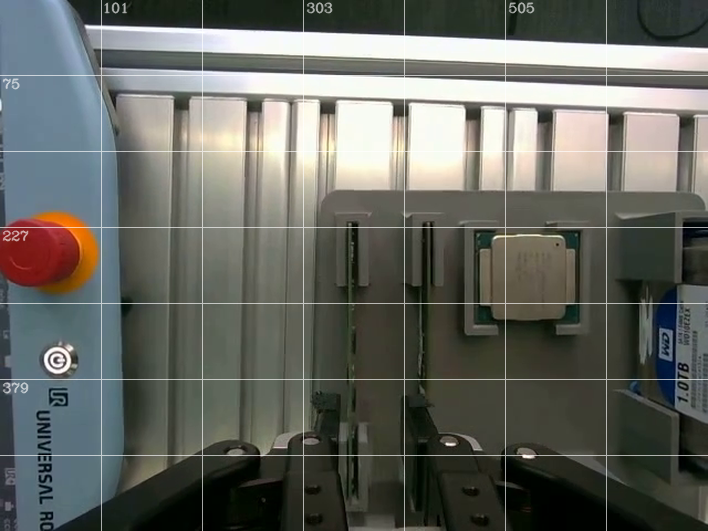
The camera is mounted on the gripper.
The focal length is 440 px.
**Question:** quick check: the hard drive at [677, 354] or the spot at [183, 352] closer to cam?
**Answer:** The hard drive at [677, 354]

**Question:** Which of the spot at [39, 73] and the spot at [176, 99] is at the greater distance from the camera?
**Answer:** The spot at [176, 99]

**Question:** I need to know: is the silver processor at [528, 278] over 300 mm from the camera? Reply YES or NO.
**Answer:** NO

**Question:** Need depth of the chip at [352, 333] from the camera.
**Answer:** About 215 mm

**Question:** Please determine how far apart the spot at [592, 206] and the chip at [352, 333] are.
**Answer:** About 146 mm

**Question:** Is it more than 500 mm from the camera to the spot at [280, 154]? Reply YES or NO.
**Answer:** NO

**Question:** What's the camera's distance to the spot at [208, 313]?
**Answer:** About 239 mm

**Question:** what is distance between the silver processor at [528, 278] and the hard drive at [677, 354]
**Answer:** About 74 mm

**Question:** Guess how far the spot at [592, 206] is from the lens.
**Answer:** About 233 mm

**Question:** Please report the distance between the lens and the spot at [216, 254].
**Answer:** About 238 mm

